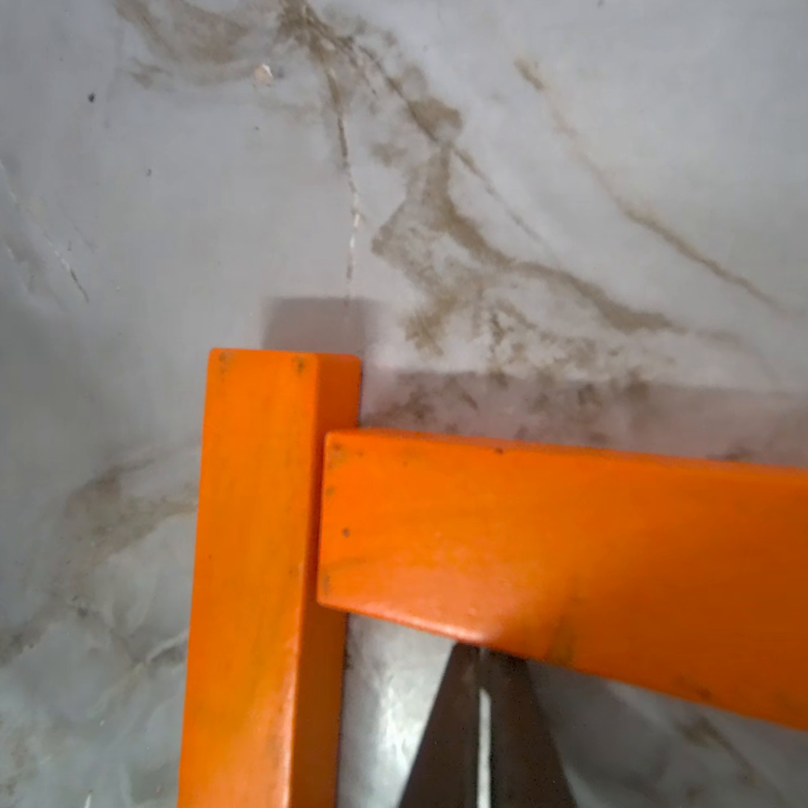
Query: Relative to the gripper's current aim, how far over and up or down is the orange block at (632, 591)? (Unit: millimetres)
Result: 20 mm to the right; 26 mm up.
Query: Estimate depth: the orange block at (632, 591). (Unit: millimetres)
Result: 76 mm.
